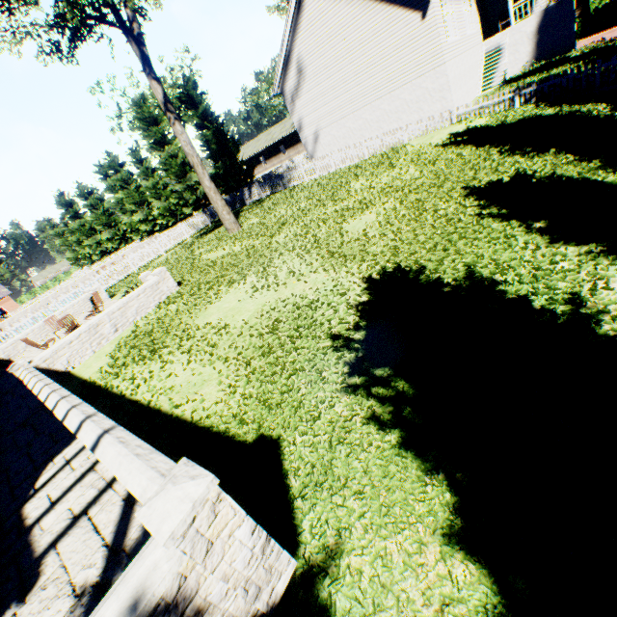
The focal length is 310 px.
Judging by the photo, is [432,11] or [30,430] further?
[432,11]

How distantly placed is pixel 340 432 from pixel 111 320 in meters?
9.70

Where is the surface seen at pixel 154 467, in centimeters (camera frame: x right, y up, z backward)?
(-134, -139, -270)

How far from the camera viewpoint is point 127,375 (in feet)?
24.4

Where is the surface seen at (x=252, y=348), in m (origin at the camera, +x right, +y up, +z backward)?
(-1.16, -0.82, -6.34)

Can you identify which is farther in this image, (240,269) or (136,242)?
(136,242)

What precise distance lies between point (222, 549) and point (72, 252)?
81.4 metres

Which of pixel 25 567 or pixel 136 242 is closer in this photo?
pixel 25 567

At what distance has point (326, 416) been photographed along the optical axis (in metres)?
4.23

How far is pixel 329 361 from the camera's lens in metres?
5.26

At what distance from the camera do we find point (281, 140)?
4962cm

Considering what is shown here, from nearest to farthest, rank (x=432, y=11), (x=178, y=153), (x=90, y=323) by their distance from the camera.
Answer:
(x=90, y=323) < (x=432, y=11) < (x=178, y=153)

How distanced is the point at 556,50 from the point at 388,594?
30.5m

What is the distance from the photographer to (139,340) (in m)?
8.95

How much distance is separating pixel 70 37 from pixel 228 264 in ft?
36.7

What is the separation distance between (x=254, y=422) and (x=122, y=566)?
2036 millimetres

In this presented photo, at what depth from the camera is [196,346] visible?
23.9ft

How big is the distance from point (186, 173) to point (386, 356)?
37742 mm

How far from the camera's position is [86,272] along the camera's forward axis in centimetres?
4447

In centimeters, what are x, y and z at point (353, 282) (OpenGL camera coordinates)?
(101, 58, -697)

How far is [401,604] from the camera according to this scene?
8.30ft

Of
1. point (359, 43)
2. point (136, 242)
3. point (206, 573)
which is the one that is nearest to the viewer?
point (206, 573)

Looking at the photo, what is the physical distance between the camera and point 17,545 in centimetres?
395
